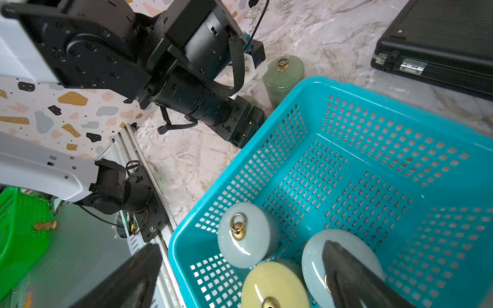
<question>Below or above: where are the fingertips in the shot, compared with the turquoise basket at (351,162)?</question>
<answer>below</answer>
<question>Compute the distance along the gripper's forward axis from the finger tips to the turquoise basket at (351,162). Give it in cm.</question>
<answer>20.6 centimetres</answer>
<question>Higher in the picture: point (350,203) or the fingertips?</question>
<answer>point (350,203)</answer>
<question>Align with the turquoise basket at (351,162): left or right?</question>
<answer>right</answer>
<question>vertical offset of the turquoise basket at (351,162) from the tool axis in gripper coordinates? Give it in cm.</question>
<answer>down 6.2 centimetres</answer>
